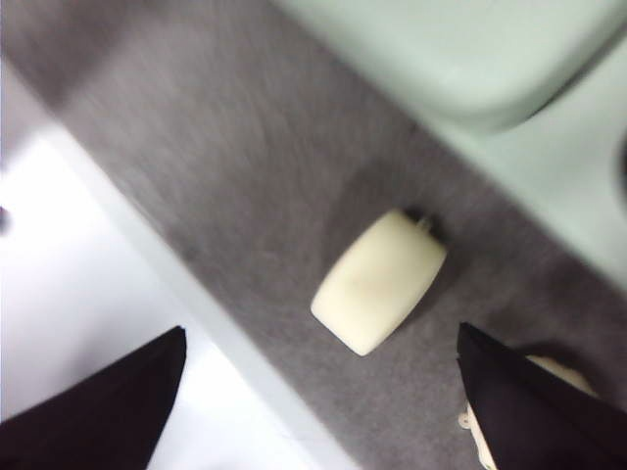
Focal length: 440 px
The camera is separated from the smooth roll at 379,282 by 17.6cm.
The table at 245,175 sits 24.1cm from the camera.
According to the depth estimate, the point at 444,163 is 20.8cm from the camera.
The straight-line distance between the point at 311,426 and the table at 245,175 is 13.7cm.
